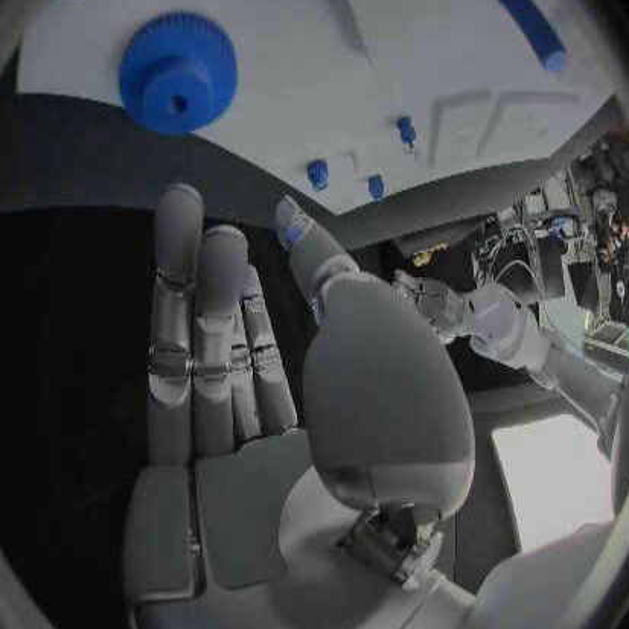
The surface at (328, 87) lies at roughly 10 centimeters from the camera.
Of the surface at (238, 151) and the surface at (264, 113), the shallower in depth is the surface at (264, 113).
In this image, the depth of the surface at (128, 171) is roughly 11 centimeters.
From the viewpoint of this photo, the surface at (157, 180) is 14 centimeters away.
In the real scene, the surface at (296, 84) and the surface at (128, 171) are separated by 15 centimeters, point to point.
The vector from the surface at (157, 180) to the surface at (264, 113) has a length of 12 centimeters.
From the surface at (238, 151) to the surface at (259, 92) it is 6 centimeters.
The camera is separated from the surface at (259, 92) by 10 centimeters.
